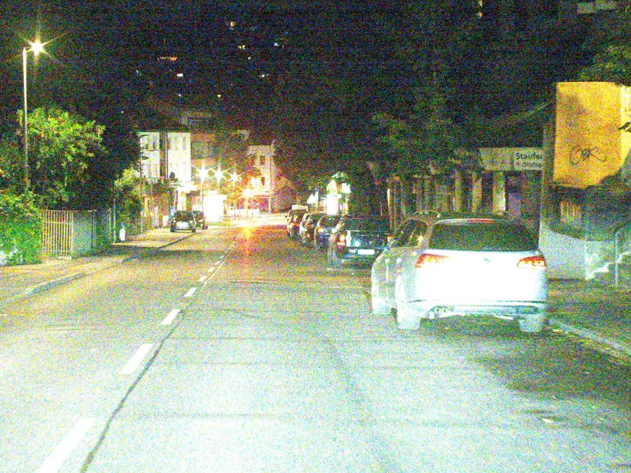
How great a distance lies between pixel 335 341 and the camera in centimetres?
1789

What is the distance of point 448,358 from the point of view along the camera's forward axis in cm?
1615

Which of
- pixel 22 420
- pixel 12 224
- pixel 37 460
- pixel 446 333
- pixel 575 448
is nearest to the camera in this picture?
pixel 37 460

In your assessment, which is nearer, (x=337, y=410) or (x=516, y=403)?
(x=337, y=410)

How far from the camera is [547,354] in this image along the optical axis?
16.7 metres

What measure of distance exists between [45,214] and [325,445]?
34.2 metres

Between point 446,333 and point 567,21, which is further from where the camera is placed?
point 567,21

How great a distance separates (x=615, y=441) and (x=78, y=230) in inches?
1529

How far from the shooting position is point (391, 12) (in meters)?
50.0

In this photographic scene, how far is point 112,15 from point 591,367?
38094mm

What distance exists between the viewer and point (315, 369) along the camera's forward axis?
14.7 meters

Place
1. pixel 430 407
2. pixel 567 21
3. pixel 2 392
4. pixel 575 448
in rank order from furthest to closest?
pixel 567 21, pixel 2 392, pixel 430 407, pixel 575 448

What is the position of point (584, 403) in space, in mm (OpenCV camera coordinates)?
(2123, 1312, 12541)

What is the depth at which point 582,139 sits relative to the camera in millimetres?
32038

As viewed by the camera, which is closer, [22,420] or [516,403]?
[22,420]

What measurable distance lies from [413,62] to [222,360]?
36.3 metres

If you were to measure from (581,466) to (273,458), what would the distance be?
6.03 ft

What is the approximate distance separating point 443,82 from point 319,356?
32.9 m

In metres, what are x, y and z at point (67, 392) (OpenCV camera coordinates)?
(-2.03, 1.27, 12.90)

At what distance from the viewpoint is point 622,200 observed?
28755 mm

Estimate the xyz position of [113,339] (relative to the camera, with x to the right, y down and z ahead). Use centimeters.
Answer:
(-232, 118, 1813)

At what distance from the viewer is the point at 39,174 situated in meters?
49.8

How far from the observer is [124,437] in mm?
10342
